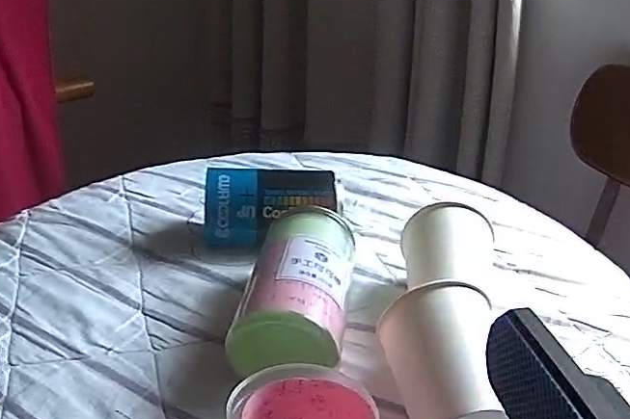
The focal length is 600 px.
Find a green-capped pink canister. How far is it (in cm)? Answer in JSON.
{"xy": [289, 318], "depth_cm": 31.7}
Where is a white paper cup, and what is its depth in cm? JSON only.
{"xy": [434, 331], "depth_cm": 29.9}
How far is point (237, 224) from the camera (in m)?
0.47
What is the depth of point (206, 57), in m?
1.64
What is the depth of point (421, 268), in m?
0.38
